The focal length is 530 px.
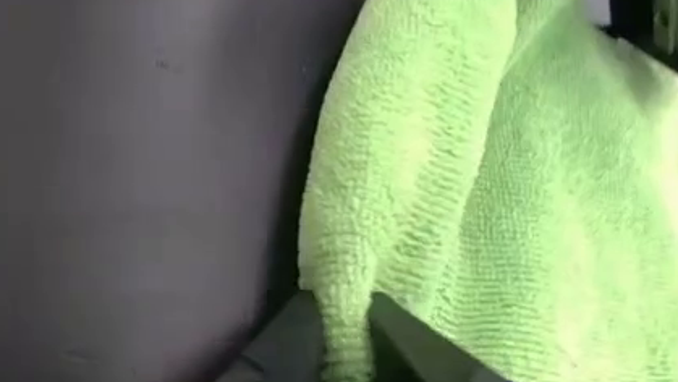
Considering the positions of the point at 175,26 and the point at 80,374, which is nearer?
the point at 80,374

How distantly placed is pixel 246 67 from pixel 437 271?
0.212ft

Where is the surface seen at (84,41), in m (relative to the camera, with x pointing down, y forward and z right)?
(-0.031, 0.107, -0.053)

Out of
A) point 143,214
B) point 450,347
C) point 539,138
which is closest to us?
point 450,347

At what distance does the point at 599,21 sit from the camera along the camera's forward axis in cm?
19.3

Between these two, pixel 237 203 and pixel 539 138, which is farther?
pixel 539 138

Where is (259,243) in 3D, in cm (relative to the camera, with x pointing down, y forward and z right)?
(1.1, 11.1, -1.7)

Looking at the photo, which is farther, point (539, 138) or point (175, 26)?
point (539, 138)

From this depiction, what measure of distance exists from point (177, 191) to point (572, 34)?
146 millimetres

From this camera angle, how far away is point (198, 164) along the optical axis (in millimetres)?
110

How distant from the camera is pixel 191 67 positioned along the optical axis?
0.388 feet

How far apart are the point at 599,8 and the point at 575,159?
6.2 centimetres

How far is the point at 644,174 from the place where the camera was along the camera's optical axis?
0.586ft

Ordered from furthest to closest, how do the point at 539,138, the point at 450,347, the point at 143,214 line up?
1. the point at 539,138
2. the point at 143,214
3. the point at 450,347

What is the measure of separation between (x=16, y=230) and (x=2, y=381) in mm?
26

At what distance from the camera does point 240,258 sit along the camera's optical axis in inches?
4.24

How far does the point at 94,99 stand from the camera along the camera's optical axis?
10.4 cm

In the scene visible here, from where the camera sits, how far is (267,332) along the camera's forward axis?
81mm

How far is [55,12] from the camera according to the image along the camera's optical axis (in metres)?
0.106

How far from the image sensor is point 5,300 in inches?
3.26

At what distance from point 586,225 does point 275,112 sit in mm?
97

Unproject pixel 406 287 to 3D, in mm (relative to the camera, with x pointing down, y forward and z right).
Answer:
(20, 109, 14)

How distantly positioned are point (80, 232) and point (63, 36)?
0.042m
